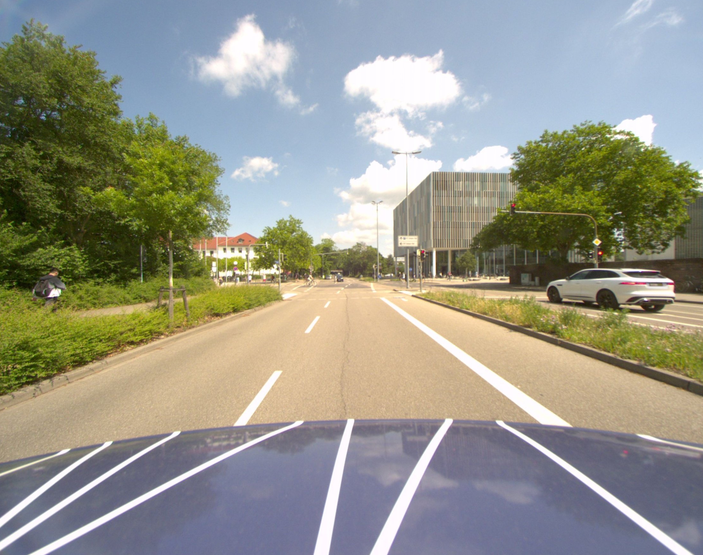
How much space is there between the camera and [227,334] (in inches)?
329

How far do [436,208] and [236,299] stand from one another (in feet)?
235

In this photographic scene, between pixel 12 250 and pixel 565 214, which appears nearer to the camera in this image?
pixel 12 250

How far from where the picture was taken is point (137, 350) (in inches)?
244

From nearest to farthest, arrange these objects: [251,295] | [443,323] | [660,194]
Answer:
[443,323] → [251,295] → [660,194]

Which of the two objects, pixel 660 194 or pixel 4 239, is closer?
pixel 4 239

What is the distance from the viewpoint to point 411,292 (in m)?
22.6

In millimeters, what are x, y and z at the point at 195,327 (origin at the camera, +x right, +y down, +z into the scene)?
(-4560, 1467, 8502)

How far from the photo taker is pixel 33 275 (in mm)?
10728

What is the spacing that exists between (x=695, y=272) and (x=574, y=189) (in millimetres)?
10273

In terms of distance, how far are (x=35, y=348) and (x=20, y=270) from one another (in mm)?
9988

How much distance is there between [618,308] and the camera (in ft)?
35.4

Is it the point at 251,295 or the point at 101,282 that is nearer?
the point at 251,295

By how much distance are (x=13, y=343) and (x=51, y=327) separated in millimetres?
838

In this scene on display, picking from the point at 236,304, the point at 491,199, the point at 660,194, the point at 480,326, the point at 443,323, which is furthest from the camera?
the point at 491,199

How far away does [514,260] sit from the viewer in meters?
71.6

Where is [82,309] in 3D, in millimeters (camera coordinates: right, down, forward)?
(-10874, 1277, 11742)

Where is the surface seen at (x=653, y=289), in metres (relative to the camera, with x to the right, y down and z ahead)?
(10.71, 0.41, 10.32)

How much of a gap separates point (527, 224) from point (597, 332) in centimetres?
2363

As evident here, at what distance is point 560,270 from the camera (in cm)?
2879

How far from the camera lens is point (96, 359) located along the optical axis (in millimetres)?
4841

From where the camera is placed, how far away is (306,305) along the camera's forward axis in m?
16.0

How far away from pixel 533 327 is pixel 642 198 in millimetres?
25778
